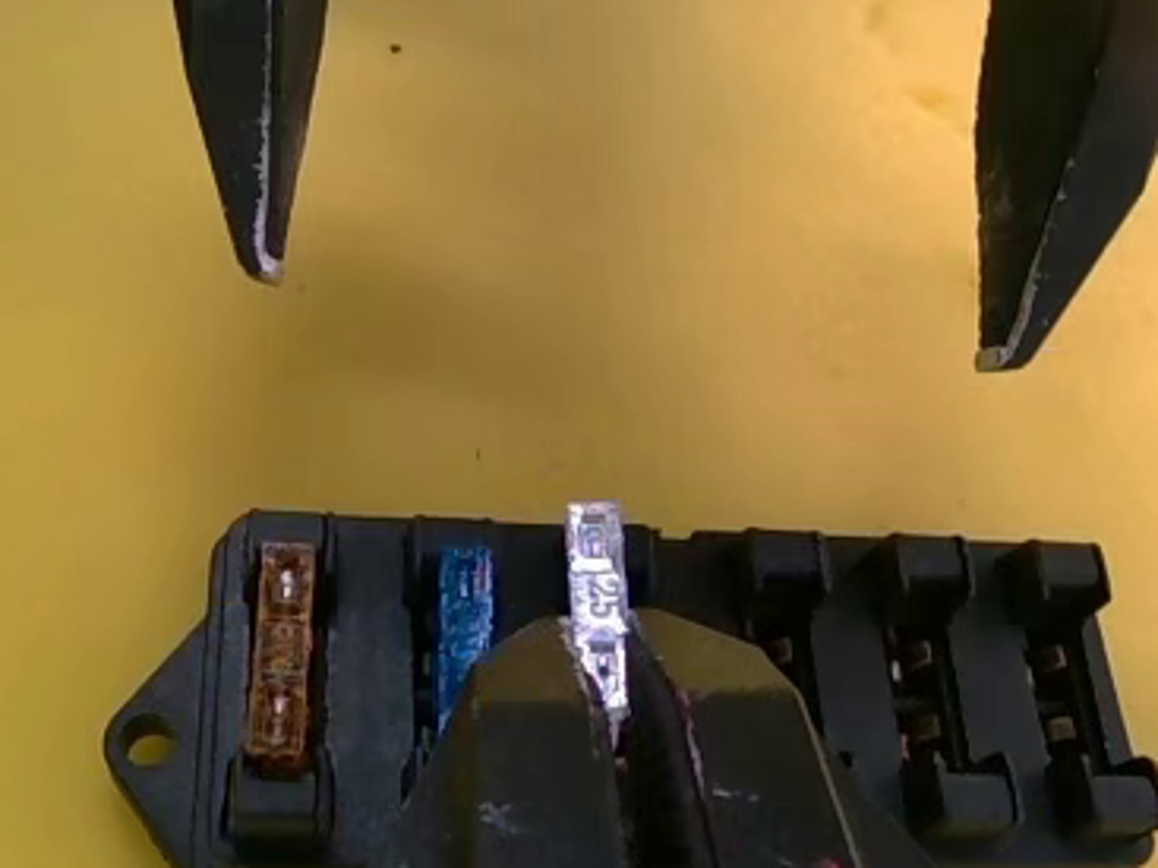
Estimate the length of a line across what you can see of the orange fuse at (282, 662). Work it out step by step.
Actual size ≈ 2.2 cm
Endpoints: (275, 769), (291, 545)
Size in pixels = sqrt((291 - 275)^2 + (769 - 545)^2) = 225 px
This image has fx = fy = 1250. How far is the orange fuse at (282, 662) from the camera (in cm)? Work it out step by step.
Distance from the camera = focal length * actual size / size in pixels = 1250 * 2.2 / 225 = 12.2 cm
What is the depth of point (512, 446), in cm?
15.5
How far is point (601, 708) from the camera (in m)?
0.079
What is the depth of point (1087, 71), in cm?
11.1
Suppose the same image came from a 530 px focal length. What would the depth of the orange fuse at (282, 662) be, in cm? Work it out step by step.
Distance from the camera = focal length * actual size / size in pixels = 530 * 2.2 / 225 = 5.2 cm
